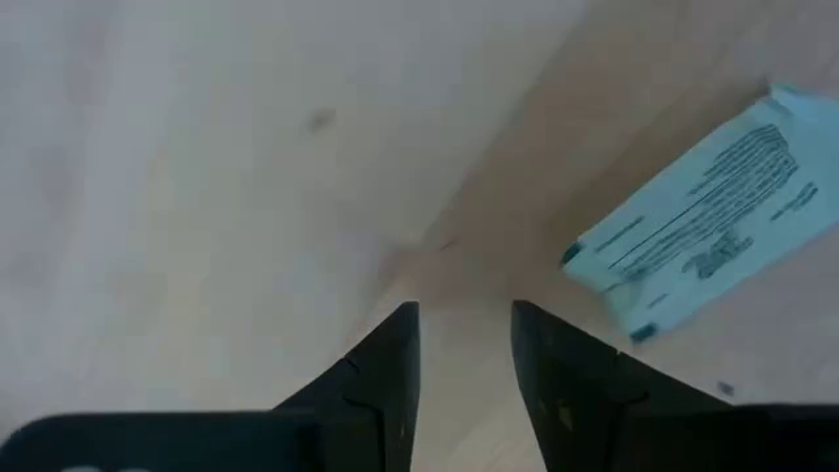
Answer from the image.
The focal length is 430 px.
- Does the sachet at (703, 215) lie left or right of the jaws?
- The sachet at (703, 215)? right.
